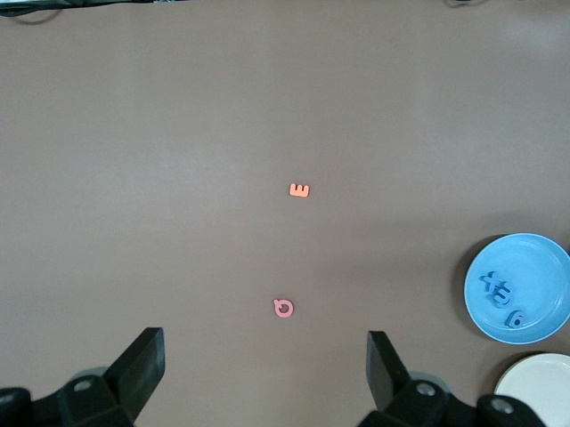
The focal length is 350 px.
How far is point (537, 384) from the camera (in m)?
0.625
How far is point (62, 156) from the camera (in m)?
0.619
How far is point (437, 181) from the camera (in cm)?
61.3
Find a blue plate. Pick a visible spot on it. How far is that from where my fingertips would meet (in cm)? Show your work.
Where the fingertips would meet: pixel (266, 347), depth: about 16.4 cm
Blue plate: pixel (517, 280), depth: about 61.8 cm
Ahead = object depth - fingertip depth = 61.8 - 16.4 = 45.4 cm
Right of the fingertips: about 42.6 cm
Down from the fingertips: about 5.2 cm
Total distance = sqrt(ahead^2 + right^2 + down^2) = sqrt(45.4^2 + 42.6^2 + 5.2^2) = 62.5 cm
